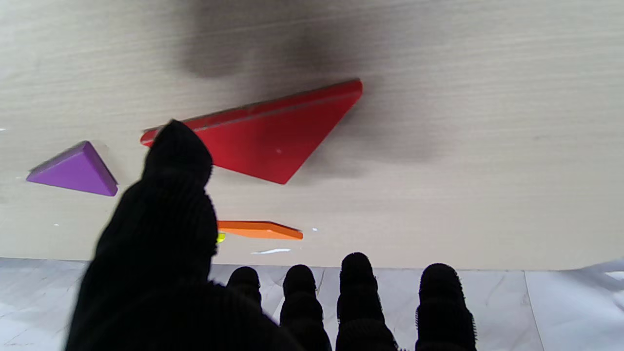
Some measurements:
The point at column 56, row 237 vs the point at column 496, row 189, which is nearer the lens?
The point at column 496, row 189.
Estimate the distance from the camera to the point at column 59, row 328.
546 millimeters.
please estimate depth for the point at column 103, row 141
170 millimeters.
